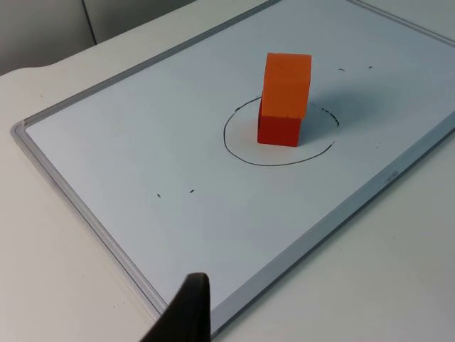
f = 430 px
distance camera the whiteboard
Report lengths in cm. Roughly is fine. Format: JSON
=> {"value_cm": 54}
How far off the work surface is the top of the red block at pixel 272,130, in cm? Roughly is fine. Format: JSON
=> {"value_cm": 5}
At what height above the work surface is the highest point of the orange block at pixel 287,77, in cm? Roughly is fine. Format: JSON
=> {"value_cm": 11}
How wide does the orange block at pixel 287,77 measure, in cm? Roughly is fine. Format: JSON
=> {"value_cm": 5}
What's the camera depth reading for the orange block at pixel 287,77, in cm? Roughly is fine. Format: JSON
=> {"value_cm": 47}
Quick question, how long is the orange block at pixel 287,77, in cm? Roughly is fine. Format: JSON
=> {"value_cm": 11}
